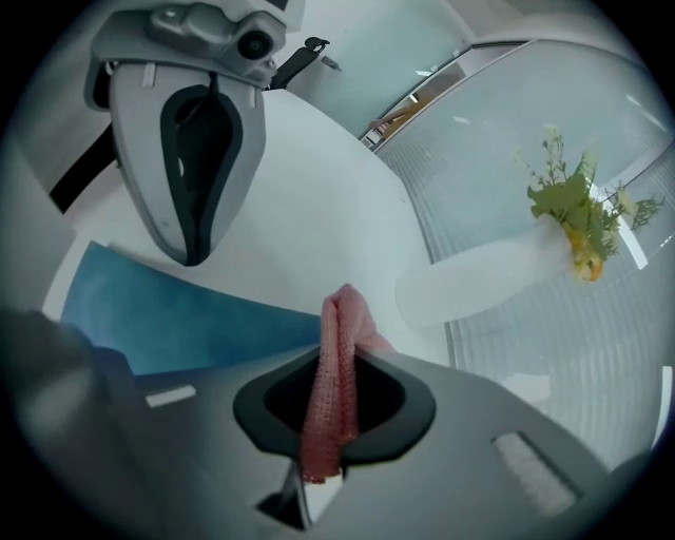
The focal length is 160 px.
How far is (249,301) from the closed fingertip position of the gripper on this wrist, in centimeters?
7.0

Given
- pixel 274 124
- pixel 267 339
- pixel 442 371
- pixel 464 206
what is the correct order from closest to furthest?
pixel 442 371 → pixel 267 339 → pixel 274 124 → pixel 464 206

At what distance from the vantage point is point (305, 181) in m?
0.233

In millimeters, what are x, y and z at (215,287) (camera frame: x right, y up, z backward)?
(-97, -16, -105)

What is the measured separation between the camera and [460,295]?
0.181m

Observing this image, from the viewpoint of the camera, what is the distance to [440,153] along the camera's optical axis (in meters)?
0.576

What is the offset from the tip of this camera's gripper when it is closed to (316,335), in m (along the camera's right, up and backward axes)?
(-0.014, -0.009, -0.030)

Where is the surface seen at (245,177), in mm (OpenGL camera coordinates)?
(-61, 57, -85)

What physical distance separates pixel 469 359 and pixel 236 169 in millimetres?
473

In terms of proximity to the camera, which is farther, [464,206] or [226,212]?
[464,206]

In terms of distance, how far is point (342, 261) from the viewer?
0.690 ft

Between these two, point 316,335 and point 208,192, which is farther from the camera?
point 316,335

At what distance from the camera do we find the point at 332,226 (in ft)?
0.748

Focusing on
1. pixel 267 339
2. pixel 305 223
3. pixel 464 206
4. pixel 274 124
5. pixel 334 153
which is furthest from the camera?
pixel 464 206

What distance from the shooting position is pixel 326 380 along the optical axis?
7.3 cm

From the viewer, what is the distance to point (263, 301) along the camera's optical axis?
0.127 m

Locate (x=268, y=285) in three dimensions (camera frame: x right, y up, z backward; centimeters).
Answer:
(-6.5, -1.6, -13.6)

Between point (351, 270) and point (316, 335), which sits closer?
point (316, 335)

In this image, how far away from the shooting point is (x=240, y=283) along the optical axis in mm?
121

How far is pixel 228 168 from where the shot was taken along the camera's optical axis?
71mm

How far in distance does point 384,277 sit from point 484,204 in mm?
441

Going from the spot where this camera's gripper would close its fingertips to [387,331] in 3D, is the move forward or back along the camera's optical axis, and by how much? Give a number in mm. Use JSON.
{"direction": "forward", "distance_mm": 103}

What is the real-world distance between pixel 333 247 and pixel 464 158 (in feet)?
2.291

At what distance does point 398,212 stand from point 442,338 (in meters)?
0.360

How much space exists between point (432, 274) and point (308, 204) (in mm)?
208

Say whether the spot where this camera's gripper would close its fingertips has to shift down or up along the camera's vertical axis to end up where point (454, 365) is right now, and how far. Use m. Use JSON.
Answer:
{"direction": "down", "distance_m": 0.172}

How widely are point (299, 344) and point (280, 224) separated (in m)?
0.127
